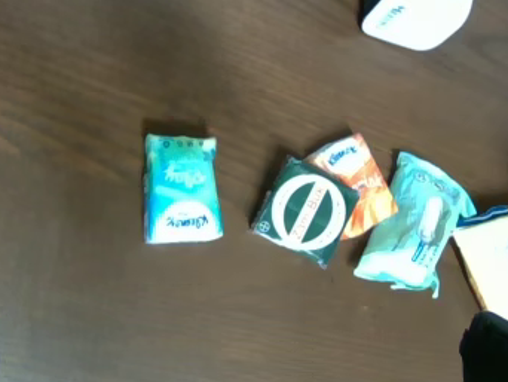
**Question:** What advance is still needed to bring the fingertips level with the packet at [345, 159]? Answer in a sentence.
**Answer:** In the pointing direction, the distance still to close between the jaws and the packet at [345, 159] is 28.3 centimeters.

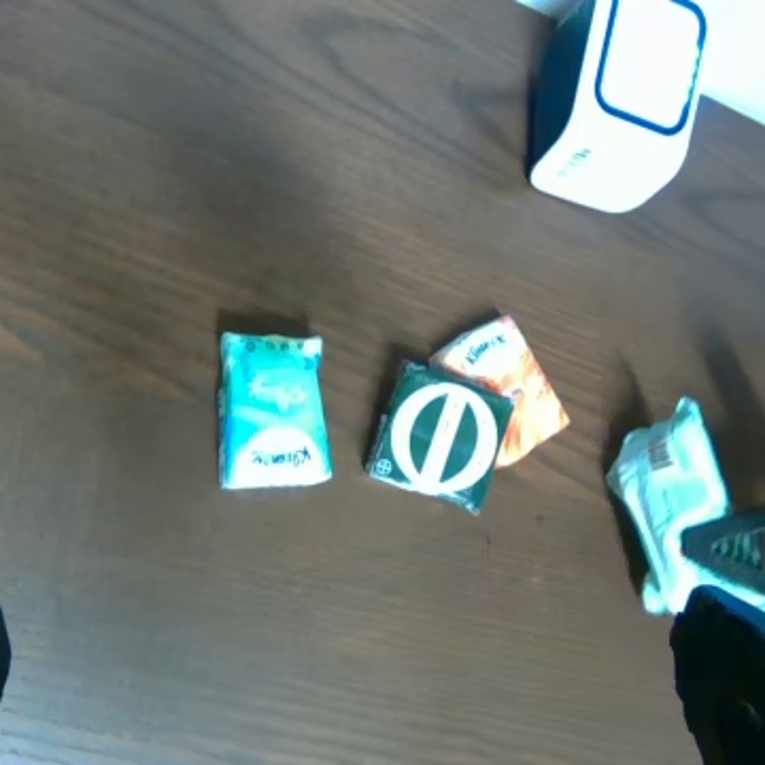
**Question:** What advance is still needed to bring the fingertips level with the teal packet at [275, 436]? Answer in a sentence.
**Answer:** In the pointing direction, the distance still to close between the jaws and the teal packet at [275, 436] is 21.4 centimeters.

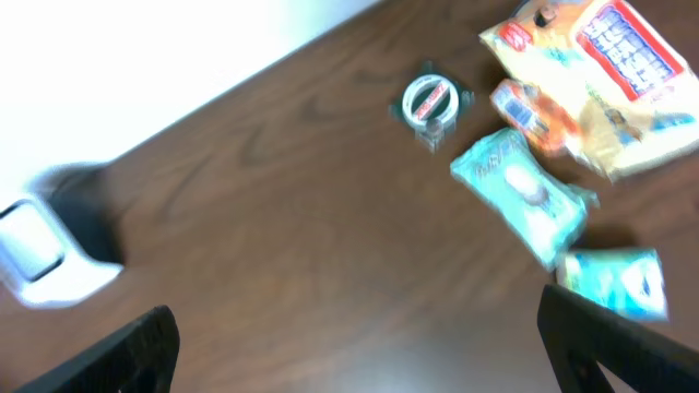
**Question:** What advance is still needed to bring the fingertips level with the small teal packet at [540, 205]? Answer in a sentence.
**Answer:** In the pointing direction, the distance still to close between the jaws and the small teal packet at [540, 205] is 22.3 centimeters.

